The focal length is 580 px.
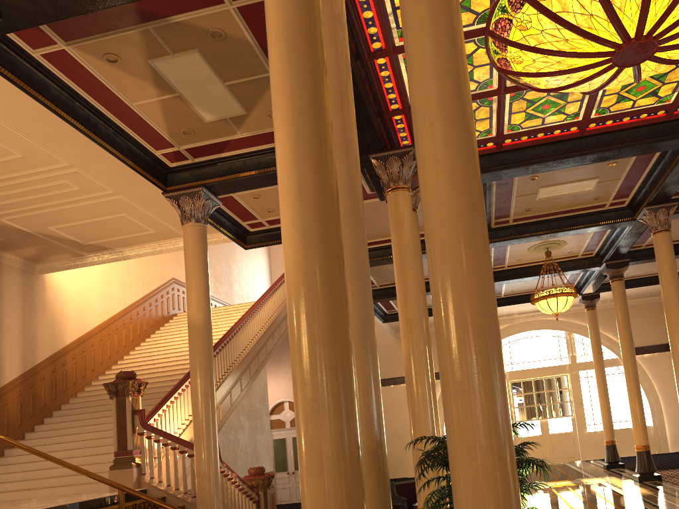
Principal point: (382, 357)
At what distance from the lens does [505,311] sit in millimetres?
23487

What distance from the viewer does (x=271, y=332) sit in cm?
1496

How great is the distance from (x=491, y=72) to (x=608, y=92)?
1.88 meters

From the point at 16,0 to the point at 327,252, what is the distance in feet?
13.4

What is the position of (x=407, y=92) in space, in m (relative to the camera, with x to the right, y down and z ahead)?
(0.24, -3.36, 7.31)

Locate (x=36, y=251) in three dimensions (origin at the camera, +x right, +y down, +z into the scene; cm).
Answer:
(-704, -213, 1159)

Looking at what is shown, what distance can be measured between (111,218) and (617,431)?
2000cm

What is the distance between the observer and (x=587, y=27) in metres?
5.70

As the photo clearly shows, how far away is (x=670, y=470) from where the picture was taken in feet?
55.0

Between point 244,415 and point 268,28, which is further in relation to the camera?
point 244,415

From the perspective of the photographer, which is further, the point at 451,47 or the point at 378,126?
the point at 378,126

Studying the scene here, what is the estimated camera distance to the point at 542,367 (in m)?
24.0

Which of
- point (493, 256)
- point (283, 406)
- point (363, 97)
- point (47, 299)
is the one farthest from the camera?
point (283, 406)

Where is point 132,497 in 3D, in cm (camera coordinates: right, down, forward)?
(-352, 197, 811)

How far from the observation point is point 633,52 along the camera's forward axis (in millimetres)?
5968

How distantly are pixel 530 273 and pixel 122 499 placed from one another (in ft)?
42.1

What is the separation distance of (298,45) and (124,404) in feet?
21.9

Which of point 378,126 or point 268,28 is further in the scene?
point 378,126

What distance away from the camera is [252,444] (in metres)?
13.1

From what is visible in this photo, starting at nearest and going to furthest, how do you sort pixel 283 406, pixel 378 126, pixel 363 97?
pixel 363 97 → pixel 378 126 → pixel 283 406

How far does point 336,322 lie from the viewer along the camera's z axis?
125 inches

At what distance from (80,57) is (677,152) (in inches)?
345

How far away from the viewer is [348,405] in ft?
10.3
